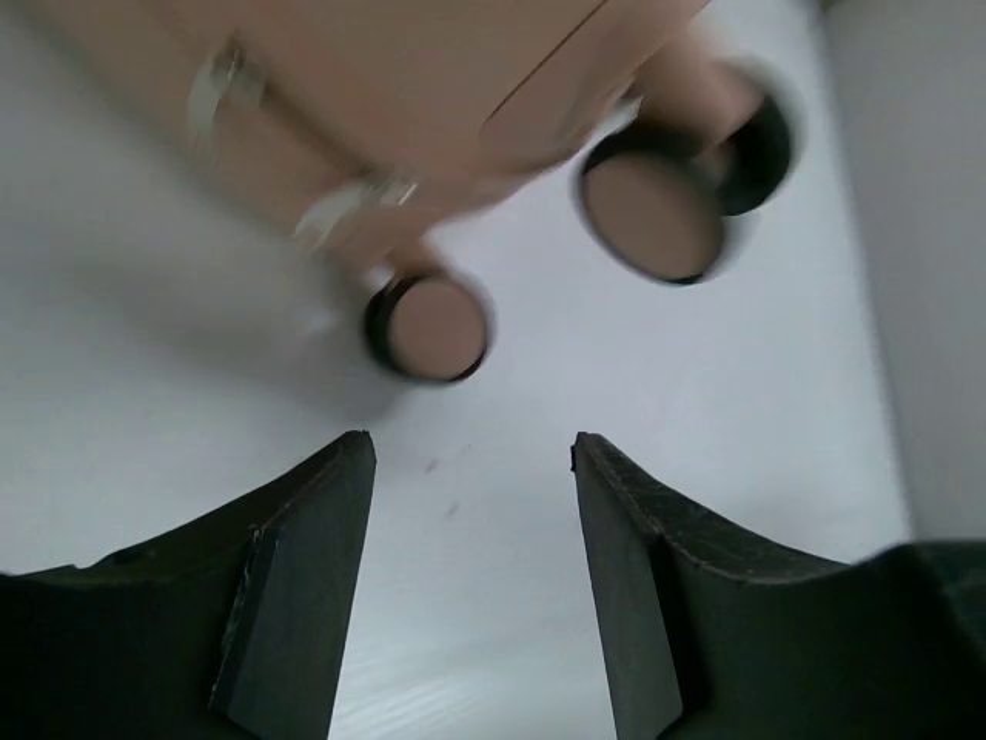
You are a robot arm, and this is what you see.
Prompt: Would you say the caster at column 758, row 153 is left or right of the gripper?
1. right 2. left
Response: 1

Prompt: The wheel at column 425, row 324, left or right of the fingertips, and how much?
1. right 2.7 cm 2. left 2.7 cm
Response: 2

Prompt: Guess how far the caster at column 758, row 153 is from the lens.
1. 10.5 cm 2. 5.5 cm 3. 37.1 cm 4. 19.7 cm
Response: 4

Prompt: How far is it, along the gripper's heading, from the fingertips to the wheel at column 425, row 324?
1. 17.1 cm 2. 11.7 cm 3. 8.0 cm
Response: 2

